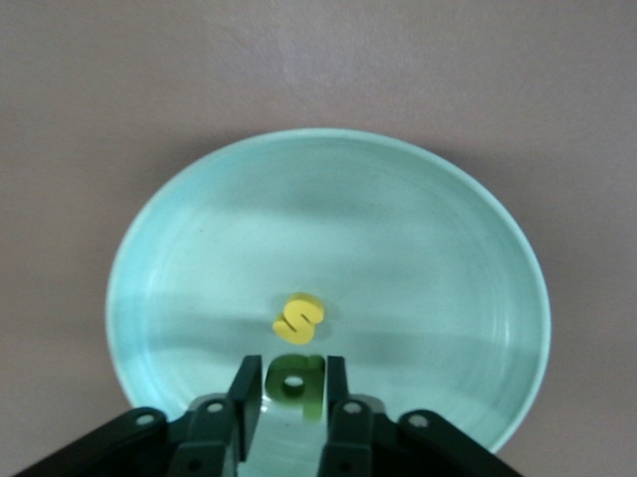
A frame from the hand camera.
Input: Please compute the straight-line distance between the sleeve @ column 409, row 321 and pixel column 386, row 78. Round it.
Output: sleeve not found
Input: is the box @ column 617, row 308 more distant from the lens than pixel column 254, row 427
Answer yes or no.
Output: not visible
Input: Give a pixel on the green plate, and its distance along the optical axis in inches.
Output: column 328, row 199, 7 inches
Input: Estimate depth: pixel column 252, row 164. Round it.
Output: roughly 6 inches
